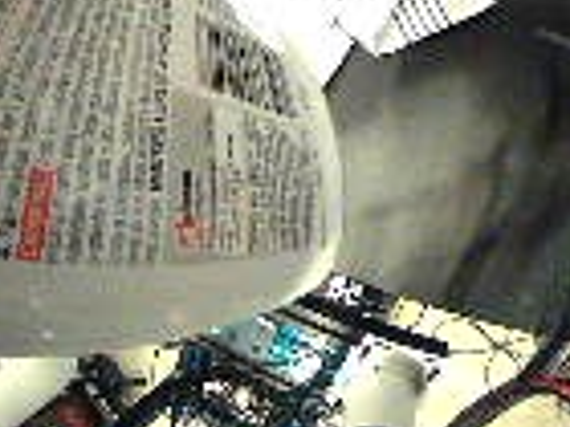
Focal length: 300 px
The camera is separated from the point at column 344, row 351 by 50.0 centimeters.
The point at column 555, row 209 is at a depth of 25.7 centimeters.
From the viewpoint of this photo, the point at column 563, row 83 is 22.4 centimeters away.
